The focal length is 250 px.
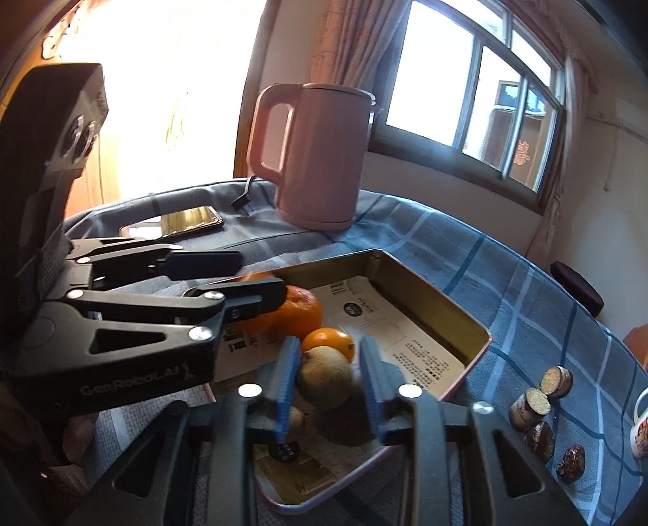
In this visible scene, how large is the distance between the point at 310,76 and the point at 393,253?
91.4cm

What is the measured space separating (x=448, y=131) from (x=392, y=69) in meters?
0.54

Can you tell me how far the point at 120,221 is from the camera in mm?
276

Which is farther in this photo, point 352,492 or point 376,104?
point 376,104

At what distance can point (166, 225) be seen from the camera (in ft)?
0.98

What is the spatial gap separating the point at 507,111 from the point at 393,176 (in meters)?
1.13

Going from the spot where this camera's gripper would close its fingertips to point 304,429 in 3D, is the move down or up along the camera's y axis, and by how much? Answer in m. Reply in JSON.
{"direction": "down", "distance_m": 0.049}

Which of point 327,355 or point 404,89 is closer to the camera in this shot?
point 327,355

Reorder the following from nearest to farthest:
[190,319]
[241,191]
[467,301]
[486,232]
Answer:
[190,319]
[467,301]
[241,191]
[486,232]

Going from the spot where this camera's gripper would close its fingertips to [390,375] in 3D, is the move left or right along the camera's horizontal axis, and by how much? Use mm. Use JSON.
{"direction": "right", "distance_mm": 24}

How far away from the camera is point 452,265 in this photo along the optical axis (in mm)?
335

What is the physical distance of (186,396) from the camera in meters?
0.13

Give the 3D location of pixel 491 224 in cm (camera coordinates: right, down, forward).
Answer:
(118.4, -38.9, 147.6)

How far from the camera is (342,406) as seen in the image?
0.372 ft

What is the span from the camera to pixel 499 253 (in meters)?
0.33

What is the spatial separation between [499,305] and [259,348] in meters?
0.30

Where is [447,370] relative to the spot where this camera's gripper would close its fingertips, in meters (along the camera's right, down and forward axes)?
(0.105, 0.044, 0.060)

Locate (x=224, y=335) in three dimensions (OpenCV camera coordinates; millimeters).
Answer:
(-79, 44, 179)

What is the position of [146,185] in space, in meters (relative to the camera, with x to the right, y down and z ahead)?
(-1.123, -0.584, 1.167)

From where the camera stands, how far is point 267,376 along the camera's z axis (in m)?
0.09

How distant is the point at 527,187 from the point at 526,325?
1.97 meters

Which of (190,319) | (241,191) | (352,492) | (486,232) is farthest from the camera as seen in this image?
(486,232)

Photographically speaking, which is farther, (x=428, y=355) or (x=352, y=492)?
(x=428, y=355)

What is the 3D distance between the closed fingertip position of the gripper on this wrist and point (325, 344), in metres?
0.03

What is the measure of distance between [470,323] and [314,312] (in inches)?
5.29

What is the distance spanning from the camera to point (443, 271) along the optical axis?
32.8 cm

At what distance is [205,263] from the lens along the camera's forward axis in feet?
0.47
